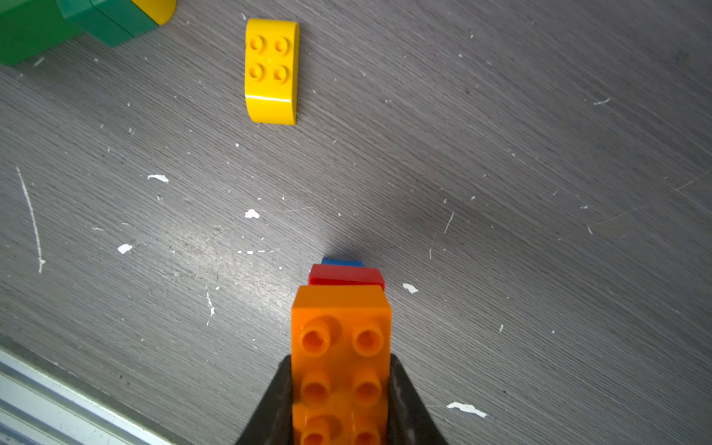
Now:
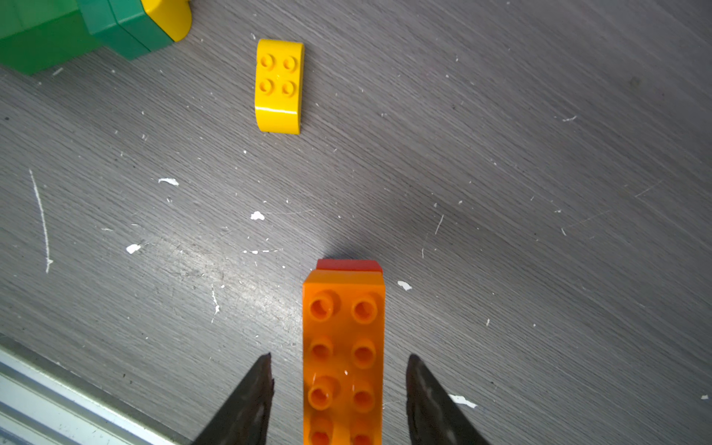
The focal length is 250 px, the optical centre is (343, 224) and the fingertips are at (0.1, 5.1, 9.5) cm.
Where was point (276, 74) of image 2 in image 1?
[267, 57]
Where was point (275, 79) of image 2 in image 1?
[266, 63]
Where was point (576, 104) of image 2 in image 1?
[610, 84]
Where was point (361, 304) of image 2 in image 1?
[364, 333]
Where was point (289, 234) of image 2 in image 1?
[285, 233]
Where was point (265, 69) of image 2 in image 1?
[255, 52]
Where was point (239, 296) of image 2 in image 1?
[234, 298]
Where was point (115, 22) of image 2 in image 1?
[90, 4]
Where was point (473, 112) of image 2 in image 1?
[490, 96]
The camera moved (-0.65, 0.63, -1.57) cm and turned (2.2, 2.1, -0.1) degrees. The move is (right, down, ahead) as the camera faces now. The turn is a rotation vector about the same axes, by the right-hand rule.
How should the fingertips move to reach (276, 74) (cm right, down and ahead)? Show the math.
In image 1: (267, 57)
Lens distortion: small
With the camera's turn undone = (267, 57) rotated by (-2.2, -2.1, 0.1) degrees = (259, 69)
Disparity in x = 259 - 276 = -17 px
Pixels from centre = 259 - 343 = -84 px
Depth = (focal length * move right - pixels from centre * move ahead) / disparity = (250 * (-0.65) - (-84) * (-1.57)) / (-17) = (-162.5 - 131.88) / (-17) = -294.38 / (-17) = 17.3 cm
Right of the camera: about -4.7 cm
Down from the camera: about -9.7 cm
Offset = (right, down, depth) - fingertips = (-4.7, -9.7, 17.3) - (0.1, 5.1, 9.5) = (-4.8, -14.8, 7.8) cm
Between the fingers? no
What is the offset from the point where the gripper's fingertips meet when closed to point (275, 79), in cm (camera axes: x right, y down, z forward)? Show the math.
In image 1: (266, 63)
Lens distortion: small
With the camera's turn undone = (266, 63) rotated by (-2.2, -2.1, 0.1) degrees = (258, 74)
Disparity in x = 258 - 275 = -17 px
Pixels from centre = 258 - 343 = -85 px
Depth = (focal length * move right - pixels from centre * move ahead) / disparity = (250 * (-0.65) - (-85) * (-1.57)) / (-17) = (-162.5 - 133.45) / (-17) = -295.95 / (-17) = 17.4 cm
Right of the camera: about -4.7 cm
Down from the camera: about -9.5 cm
Offset = (right, down, depth) - fingertips = (-4.7, -9.5, 17.4) - (0.1, 5.1, 9.5) = (-4.8, -14.6, 7.9) cm
Between the fingers? no
